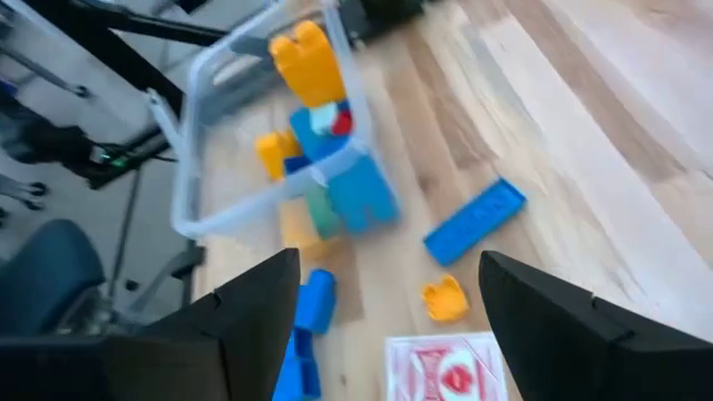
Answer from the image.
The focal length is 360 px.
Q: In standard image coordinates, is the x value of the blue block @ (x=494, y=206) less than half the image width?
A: No.
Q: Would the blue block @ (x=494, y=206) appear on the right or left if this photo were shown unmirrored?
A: Right.
